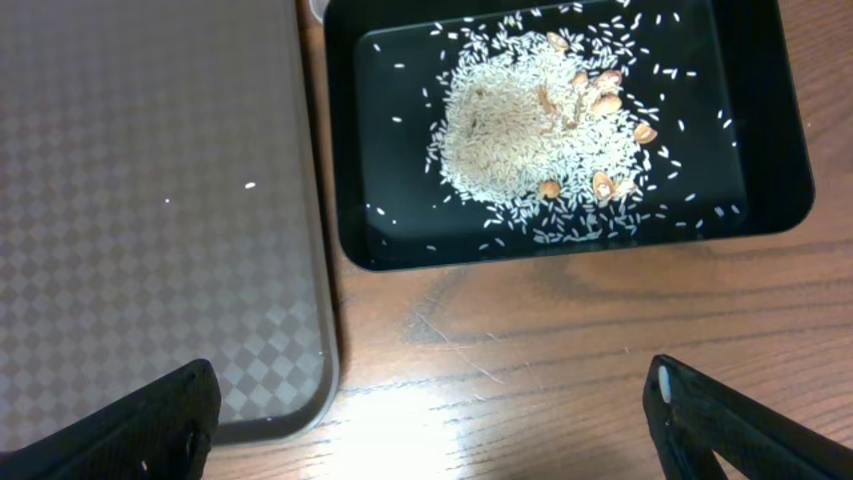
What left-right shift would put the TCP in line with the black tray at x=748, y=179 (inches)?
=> 8.2 inches right.
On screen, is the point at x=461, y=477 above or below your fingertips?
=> Below.
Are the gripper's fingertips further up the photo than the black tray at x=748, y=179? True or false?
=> False.
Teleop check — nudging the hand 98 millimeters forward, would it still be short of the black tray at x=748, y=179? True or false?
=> True.
